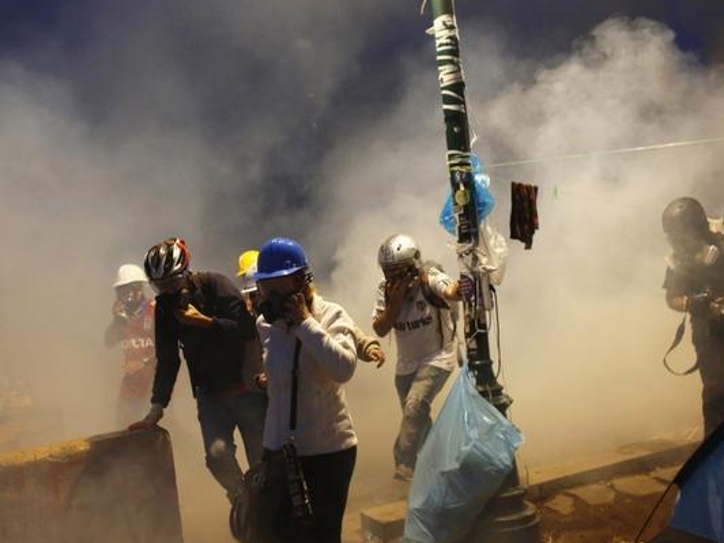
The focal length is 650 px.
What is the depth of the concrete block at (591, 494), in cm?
436.7
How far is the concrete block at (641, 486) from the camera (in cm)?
442.4
